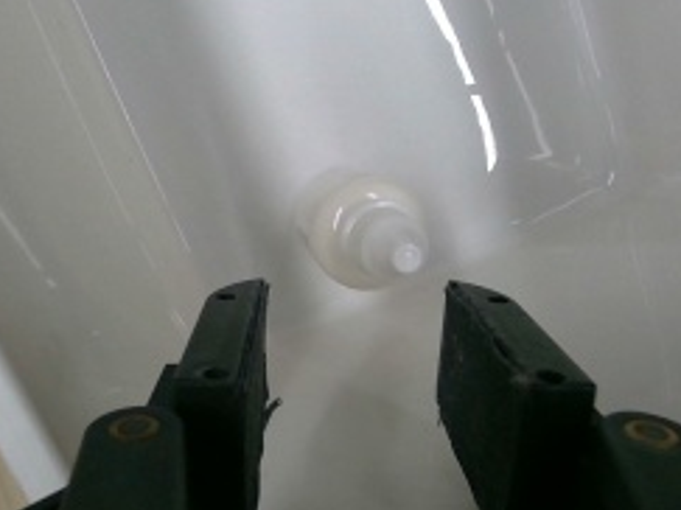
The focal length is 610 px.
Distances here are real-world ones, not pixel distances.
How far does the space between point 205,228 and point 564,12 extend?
14.2 cm

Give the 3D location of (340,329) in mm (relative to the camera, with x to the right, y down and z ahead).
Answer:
(0, 27, 223)

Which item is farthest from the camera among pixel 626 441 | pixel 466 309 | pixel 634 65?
pixel 634 65

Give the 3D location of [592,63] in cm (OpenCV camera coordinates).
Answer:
(8.6, -6.6, 22.0)

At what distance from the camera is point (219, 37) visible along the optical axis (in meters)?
0.200

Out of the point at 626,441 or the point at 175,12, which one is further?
the point at 175,12

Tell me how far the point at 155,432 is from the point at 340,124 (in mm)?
158

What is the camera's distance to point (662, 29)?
8.56 inches

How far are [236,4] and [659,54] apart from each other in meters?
0.144

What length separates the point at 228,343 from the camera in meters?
0.086

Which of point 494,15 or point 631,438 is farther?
point 494,15

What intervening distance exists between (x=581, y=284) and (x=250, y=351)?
0.581 feet

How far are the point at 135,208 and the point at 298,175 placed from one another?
0.187 feet

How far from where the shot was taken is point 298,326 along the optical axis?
0.221m

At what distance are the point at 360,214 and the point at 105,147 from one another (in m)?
0.088

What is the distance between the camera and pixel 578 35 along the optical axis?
8.56 inches

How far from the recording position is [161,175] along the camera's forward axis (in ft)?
0.672

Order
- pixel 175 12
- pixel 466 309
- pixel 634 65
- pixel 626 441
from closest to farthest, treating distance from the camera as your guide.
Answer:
pixel 626 441, pixel 466 309, pixel 175 12, pixel 634 65

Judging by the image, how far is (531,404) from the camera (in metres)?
0.076

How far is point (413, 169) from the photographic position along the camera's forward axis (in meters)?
0.217

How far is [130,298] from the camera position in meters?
0.210

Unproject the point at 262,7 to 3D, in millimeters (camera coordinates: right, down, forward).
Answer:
(-26, -81, 201)

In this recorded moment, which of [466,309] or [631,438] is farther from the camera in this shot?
[466,309]
